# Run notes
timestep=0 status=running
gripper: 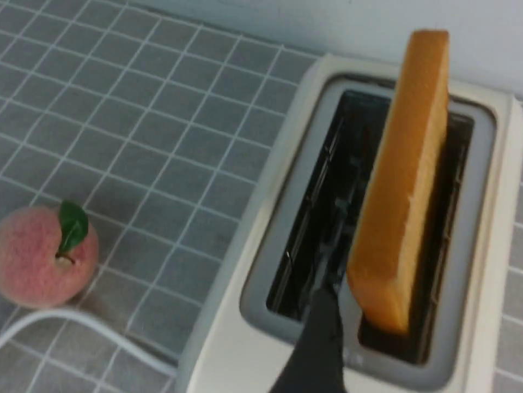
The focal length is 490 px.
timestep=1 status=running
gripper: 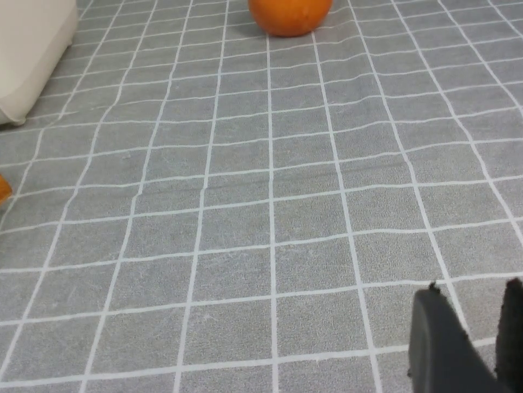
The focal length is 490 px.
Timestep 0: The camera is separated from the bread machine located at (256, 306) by 22.5 centimetres.
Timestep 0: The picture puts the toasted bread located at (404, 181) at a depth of 18.7 centimetres.
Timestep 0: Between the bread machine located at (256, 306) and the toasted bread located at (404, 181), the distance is 8.8 centimetres.
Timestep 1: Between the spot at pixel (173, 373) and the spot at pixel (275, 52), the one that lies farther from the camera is the spot at pixel (275, 52).
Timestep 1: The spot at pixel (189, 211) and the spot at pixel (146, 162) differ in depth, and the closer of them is the spot at pixel (189, 211).
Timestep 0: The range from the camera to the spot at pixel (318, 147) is 26.9 centimetres.
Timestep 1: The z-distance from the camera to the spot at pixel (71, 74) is 53.6 centimetres.
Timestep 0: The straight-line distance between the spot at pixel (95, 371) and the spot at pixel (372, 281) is 29.2 centimetres.
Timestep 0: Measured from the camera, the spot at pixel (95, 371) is 38.6 centimetres away.
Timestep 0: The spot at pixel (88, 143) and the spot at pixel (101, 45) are 14.2 centimetres apart.
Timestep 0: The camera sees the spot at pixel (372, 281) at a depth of 17.2 centimetres.
